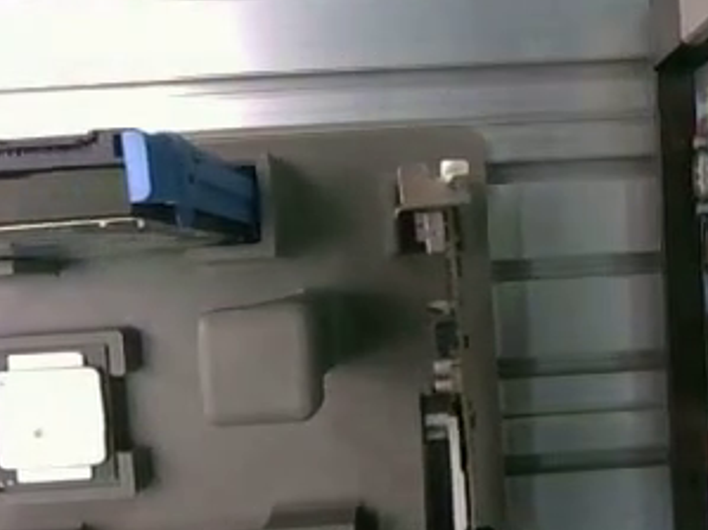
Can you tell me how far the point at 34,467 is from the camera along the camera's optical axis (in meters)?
0.371

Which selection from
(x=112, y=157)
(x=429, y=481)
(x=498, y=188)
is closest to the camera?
(x=112, y=157)

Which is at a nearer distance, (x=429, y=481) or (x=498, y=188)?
(x=429, y=481)

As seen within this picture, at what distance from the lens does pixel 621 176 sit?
371 millimetres

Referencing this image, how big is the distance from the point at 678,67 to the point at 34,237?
23.8 centimetres

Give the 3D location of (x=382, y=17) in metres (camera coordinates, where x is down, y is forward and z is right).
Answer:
(-0.099, 0.379, 0.012)

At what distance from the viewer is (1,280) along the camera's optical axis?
1.264 feet

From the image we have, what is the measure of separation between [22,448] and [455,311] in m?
0.182

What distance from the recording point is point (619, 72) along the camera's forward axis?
370 millimetres

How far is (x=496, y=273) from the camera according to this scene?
37.6cm

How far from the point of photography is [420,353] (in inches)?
14.67

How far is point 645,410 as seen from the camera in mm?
370

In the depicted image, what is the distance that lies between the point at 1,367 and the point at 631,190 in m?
0.256

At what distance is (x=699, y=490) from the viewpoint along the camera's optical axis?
352 millimetres

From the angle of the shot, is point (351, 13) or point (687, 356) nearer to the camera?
point (687, 356)

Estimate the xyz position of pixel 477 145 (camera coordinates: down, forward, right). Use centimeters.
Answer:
(-4.8, 37.1, 4.9)

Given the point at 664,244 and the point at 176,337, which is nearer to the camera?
the point at 664,244

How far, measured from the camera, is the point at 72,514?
0.383 metres

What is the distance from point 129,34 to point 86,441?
0.162 meters

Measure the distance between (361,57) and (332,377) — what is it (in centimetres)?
12.9

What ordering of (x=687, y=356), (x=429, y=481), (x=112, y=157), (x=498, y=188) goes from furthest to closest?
(x=498, y=188) > (x=687, y=356) > (x=429, y=481) > (x=112, y=157)

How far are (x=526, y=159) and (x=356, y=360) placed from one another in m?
0.106

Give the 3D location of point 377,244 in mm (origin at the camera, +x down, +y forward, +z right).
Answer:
(-8, 374, 10)
